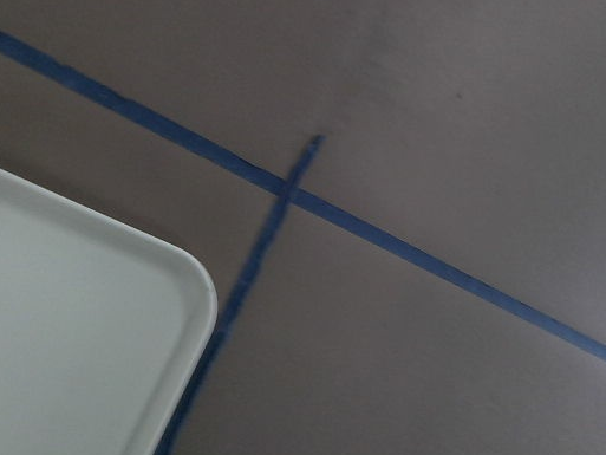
Input: Report the depth value at point (467, 394). (Unit: inches)
Output: approximately 13.3 in
Input: Which of point (390, 15) or point (41, 443) is the shorter distance from the camera?
Output: point (41, 443)
Input: camera to point (373, 259) longer than camera to point (571, 80)?
Output: no
Input: Find which of point (528, 14) and point (281, 305) lies farther from the camera.
Output: point (528, 14)
Input: Roughly how far is point (571, 80) from point (281, 305) in the actual scene, in inches?
Output: approximately 10.1 in
Input: dist point (467, 394) to point (390, 15), in inches?
Output: approximately 9.3 in
